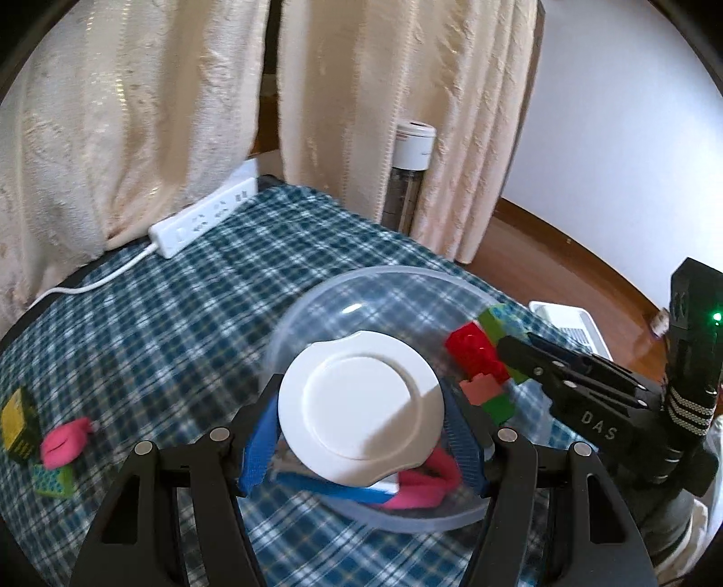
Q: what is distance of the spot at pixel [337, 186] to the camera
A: 52.6 cm
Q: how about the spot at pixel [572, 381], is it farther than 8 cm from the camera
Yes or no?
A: yes
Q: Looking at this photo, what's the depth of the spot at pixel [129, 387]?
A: 17.8 cm
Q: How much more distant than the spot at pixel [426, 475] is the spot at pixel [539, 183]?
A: 173.9 cm
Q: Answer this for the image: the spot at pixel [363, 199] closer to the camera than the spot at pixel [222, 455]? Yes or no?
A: no
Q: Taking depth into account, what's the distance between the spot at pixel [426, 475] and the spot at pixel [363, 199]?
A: 50.5 cm
